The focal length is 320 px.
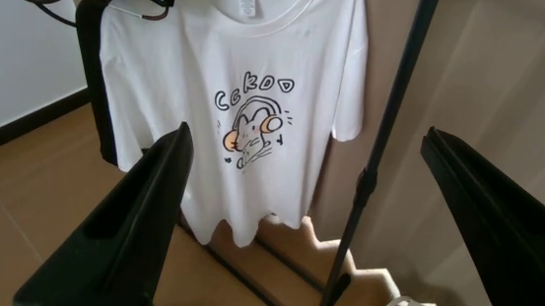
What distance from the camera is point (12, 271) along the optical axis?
1.214 metres

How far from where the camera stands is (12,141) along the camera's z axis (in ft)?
5.450

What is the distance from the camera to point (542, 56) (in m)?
0.459

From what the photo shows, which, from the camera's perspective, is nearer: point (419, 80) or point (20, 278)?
point (419, 80)

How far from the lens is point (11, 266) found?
1229 millimetres

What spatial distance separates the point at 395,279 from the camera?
1199 millimetres

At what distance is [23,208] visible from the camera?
1400mm

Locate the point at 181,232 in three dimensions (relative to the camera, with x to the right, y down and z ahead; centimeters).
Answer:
(-37.7, 33.5, 133.9)

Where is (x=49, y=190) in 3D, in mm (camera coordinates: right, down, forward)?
(-1016, 171, 1471)

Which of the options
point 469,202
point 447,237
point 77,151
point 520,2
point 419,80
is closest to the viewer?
point 469,202

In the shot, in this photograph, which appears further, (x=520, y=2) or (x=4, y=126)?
(x=4, y=126)

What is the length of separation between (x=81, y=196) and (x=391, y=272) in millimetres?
1376

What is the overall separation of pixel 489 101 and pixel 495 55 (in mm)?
91

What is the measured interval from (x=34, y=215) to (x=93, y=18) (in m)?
1.230

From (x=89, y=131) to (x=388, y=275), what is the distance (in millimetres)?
1645

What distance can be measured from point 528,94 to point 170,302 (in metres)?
1.213

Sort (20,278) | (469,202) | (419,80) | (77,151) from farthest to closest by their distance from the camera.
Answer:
(77,151), (20,278), (419,80), (469,202)

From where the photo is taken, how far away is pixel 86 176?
5.044 feet

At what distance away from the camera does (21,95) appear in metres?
1.623

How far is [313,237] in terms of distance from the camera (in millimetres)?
1334

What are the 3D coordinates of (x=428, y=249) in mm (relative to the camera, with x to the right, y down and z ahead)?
(478, 297, 945)

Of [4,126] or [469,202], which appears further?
[4,126]

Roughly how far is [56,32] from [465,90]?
1821mm
